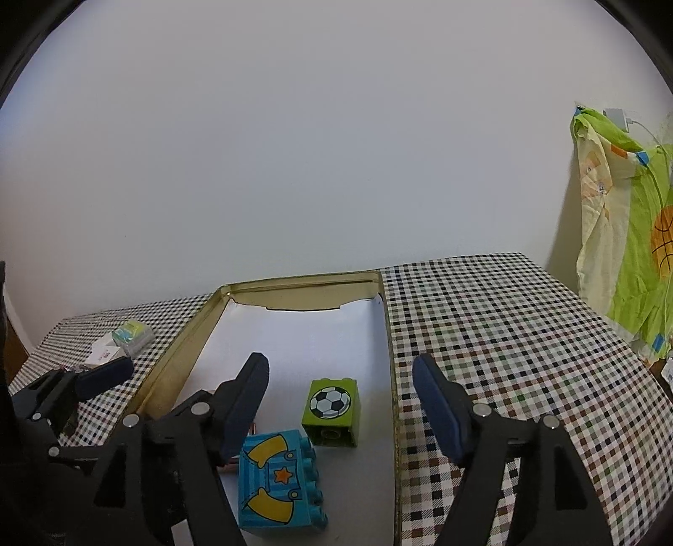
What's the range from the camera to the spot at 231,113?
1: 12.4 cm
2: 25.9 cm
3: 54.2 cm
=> 2: 25.9 cm
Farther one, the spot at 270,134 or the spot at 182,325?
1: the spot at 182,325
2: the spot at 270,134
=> 1: the spot at 182,325
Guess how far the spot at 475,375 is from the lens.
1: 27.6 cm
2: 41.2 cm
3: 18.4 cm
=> 3: 18.4 cm
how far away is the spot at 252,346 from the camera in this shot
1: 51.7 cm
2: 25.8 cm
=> 2: 25.8 cm
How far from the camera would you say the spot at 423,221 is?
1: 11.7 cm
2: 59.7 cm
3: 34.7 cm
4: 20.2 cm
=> 3: 34.7 cm
